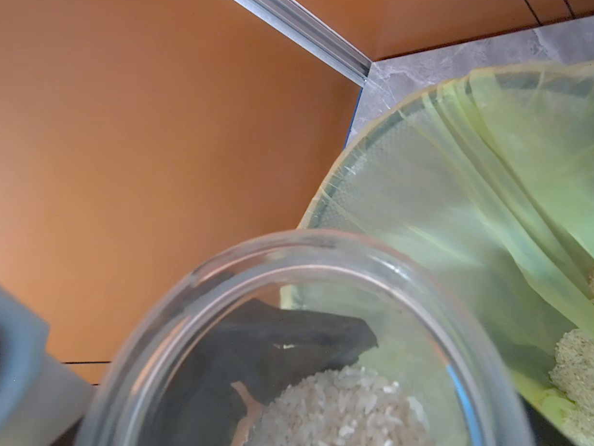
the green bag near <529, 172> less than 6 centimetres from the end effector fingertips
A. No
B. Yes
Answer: A
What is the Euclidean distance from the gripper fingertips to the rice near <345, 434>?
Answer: 0.6 inches
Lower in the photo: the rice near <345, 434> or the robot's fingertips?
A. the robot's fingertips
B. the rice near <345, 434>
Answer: B
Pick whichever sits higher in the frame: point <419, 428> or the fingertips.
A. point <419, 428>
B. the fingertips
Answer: B
